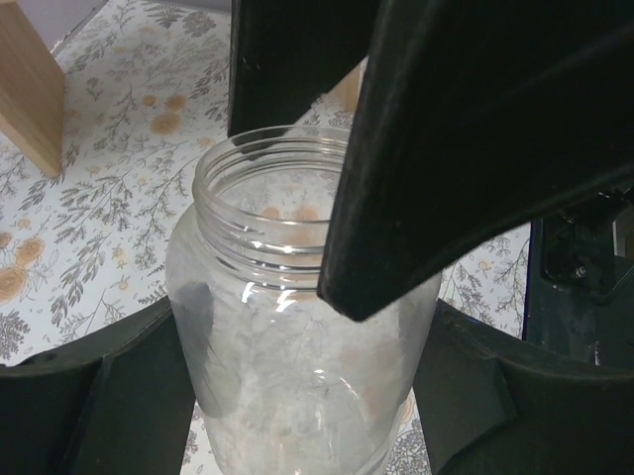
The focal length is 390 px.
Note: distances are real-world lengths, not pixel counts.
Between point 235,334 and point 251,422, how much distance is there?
0.103 ft

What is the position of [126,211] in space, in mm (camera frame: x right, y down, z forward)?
(-213, -35, 450)

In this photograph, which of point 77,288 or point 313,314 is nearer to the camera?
point 313,314

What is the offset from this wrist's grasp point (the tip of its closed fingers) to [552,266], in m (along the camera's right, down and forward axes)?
(0.254, 0.009, 0.251)

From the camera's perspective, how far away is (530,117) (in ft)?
0.17

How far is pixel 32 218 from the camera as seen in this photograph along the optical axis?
0.45 meters

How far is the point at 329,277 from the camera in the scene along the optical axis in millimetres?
65

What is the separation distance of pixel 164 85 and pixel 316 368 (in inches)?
22.22

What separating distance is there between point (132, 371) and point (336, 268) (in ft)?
0.17

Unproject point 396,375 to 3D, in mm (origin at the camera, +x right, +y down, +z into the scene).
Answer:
(23, 35, 101)

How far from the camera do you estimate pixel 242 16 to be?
102 millimetres

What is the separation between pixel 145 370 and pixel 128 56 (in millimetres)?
628

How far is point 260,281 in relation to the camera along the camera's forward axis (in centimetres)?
8.3

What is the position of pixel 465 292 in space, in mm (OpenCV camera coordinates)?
(159, 52, 395)

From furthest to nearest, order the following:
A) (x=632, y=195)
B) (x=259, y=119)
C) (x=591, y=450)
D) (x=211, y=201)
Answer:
1. (x=632, y=195)
2. (x=259, y=119)
3. (x=211, y=201)
4. (x=591, y=450)

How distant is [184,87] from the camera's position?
547mm

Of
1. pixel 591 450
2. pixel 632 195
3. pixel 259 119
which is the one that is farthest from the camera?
pixel 632 195

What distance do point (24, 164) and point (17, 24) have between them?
0.544ft

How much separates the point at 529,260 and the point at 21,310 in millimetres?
533

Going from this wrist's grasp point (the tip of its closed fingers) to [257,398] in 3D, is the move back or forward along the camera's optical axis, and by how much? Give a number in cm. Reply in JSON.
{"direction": "back", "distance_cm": 5.2}

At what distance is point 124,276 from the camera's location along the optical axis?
41.0 cm

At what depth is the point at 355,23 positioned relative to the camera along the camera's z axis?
114 millimetres

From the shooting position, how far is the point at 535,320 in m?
0.38

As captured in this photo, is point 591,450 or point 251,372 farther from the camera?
point 251,372

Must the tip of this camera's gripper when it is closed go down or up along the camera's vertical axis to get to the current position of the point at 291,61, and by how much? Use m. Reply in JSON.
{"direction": "up", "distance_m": 0.070}

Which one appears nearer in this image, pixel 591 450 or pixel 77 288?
pixel 591 450

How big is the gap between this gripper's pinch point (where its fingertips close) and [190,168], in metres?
0.37
